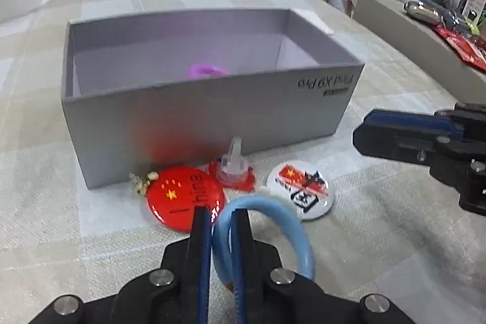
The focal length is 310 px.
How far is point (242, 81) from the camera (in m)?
0.15
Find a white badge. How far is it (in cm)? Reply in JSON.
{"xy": [299, 189], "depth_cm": 17.6}
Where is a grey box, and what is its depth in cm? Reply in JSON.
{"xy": [208, 122], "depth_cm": 16.5}
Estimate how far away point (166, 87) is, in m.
0.14
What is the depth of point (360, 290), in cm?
13.7
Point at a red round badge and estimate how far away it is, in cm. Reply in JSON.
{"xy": [185, 199], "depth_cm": 16.2}
